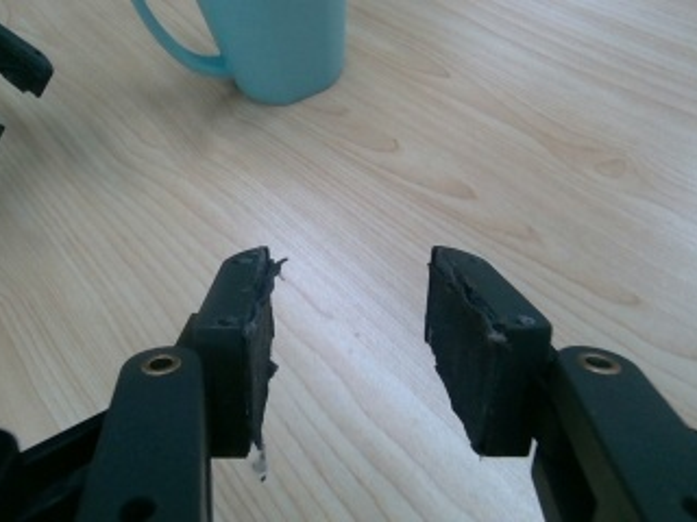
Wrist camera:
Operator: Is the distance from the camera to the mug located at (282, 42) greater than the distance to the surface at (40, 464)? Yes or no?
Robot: Yes.
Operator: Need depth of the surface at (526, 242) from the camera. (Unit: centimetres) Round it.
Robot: Roughly 22 centimetres.
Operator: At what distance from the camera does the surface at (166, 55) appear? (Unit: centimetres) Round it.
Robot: Roughly 32 centimetres.
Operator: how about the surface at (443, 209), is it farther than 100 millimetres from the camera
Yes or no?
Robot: Yes.
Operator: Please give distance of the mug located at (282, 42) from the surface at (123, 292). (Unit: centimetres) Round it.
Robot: Roughly 15 centimetres.
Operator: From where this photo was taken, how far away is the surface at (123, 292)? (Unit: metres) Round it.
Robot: Roughly 0.22 metres.
